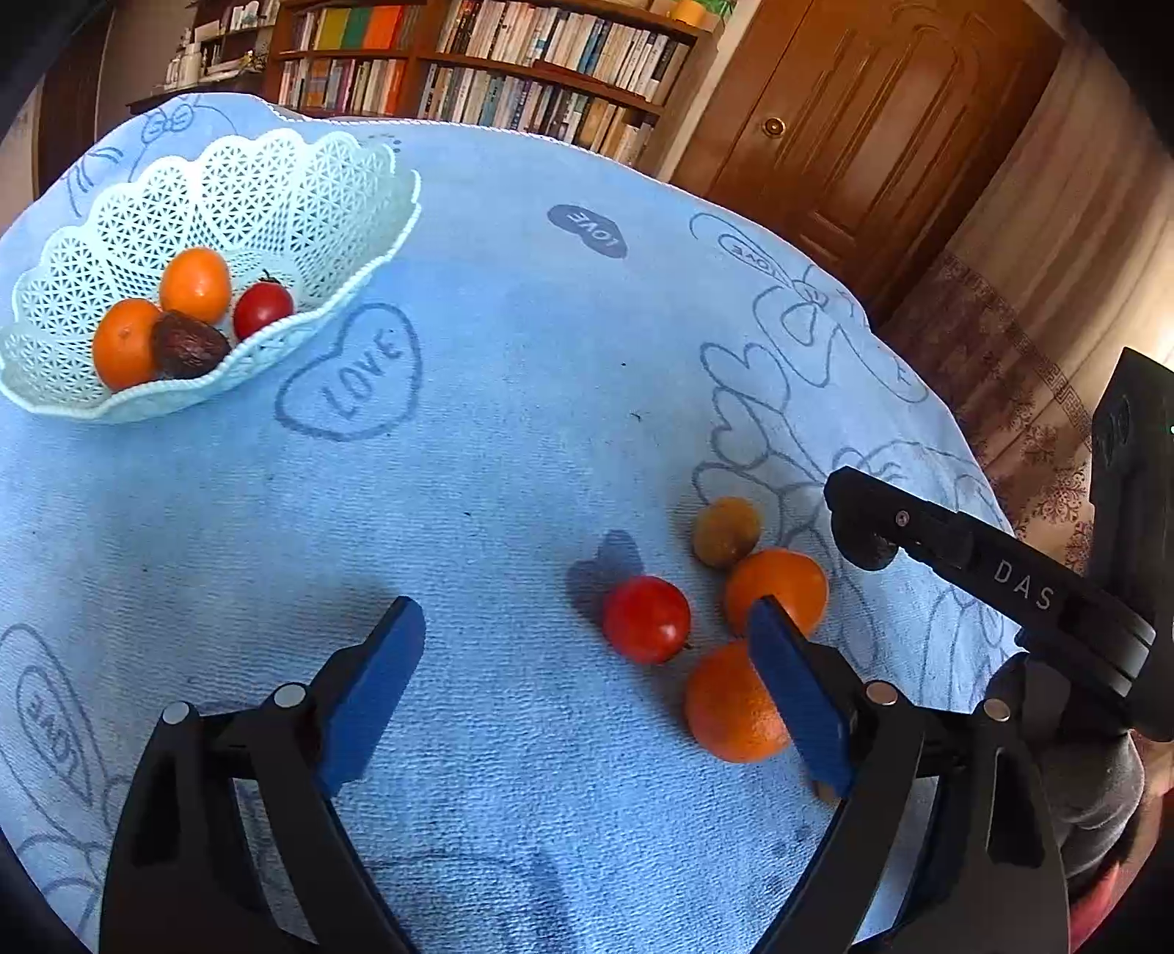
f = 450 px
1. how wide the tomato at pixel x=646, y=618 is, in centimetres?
Maybe 2.8 centimetres.
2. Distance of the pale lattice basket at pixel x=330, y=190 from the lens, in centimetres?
The depth is 18.2 centimetres.
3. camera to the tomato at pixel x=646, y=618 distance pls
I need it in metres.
Looks like 0.126 metres.
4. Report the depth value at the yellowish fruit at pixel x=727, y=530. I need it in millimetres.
Close to 160 millimetres.
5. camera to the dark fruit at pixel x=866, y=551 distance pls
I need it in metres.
It's 0.154 metres away.
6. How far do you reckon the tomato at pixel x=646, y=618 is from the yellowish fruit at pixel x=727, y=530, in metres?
Estimated: 0.053 metres.
